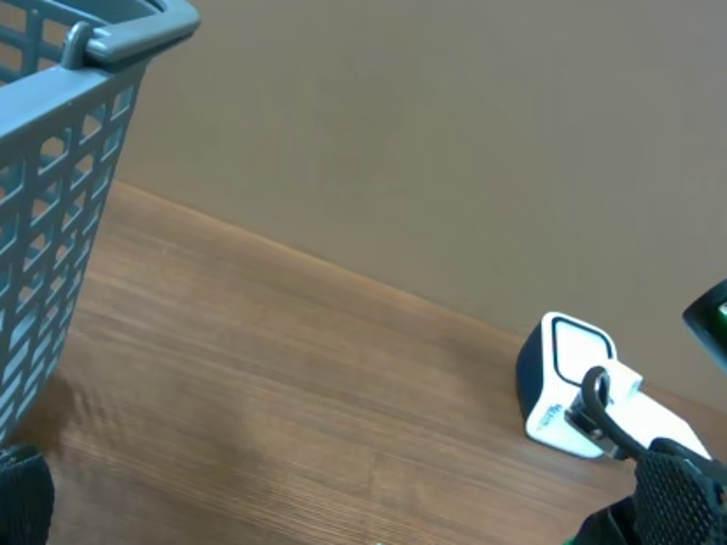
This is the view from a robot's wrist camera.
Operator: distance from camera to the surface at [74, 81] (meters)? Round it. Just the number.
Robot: 0.18
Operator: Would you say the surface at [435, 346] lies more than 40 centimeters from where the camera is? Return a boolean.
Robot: True
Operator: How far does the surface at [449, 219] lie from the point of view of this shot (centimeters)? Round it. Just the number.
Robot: 67
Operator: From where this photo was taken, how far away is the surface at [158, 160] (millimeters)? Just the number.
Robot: 664
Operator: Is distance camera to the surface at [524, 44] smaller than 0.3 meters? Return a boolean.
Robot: False
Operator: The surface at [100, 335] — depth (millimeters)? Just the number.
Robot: 462
